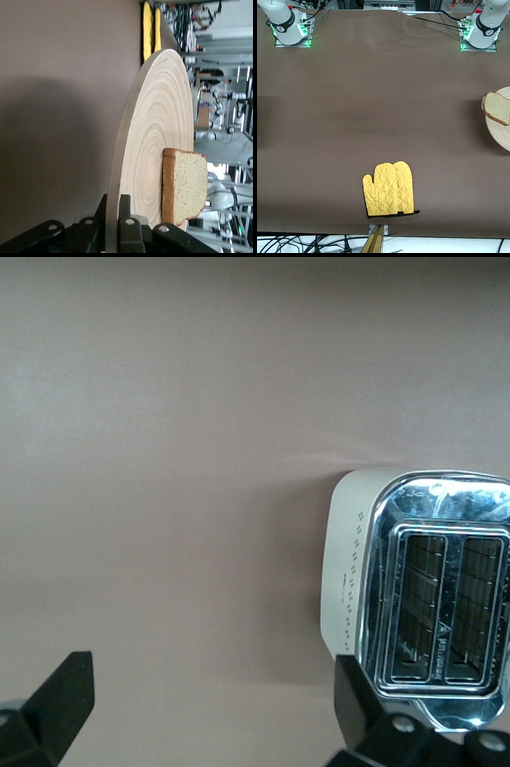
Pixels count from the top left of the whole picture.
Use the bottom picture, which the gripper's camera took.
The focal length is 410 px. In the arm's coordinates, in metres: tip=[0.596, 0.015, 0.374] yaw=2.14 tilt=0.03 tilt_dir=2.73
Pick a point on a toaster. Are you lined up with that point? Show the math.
Toaster: at (433, 597)
Going straight down, the gripper lands at: (227, 529)
Error right in the image ≈ 0.194 m
Error up in the image ≈ -0.044 m
Image right, in the arm's axes = (cos(yaw), sin(yaw)) = (cos(2.14), sin(2.14)) = (-0.539, 0.842)
Image up, in the arm's axes = (-sin(yaw), cos(yaw)) = (-0.842, -0.539)
Move = error right × image right + error up × image up = 0.194 × (-0.539, 0.842) + (-0.044) × (-0.842, -0.539) = (-0.068, 0.187) m
Target = tip + move = (0.596, 0.015) + (-0.068, 0.187) = (0.528, 0.202) m
Distance to move = √((-0.068)² + 0.187²) = 0.199 m
Lined up (within 0.02 m)? 0.199 ≥ 0.02, so no
